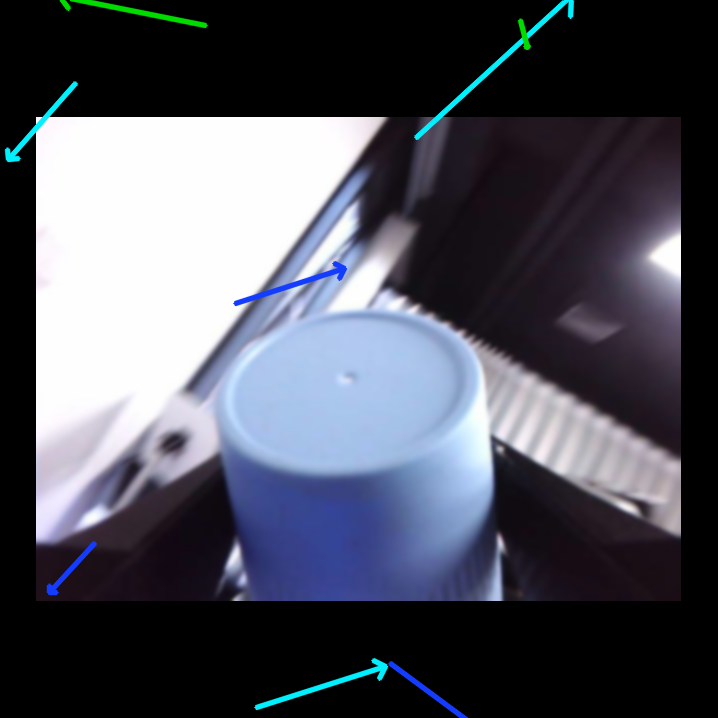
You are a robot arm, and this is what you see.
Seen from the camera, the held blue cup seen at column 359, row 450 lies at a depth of 0.081m.
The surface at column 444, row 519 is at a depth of 0.086m.
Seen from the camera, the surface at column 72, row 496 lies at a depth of 1.205m.
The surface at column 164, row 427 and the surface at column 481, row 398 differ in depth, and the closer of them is the surface at column 481, row 398.
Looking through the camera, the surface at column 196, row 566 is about 0.098m away.
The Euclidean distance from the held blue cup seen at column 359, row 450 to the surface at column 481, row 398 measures 0.027m.
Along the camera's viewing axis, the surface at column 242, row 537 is 0.097m out.
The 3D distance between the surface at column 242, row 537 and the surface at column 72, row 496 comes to 1.373m.
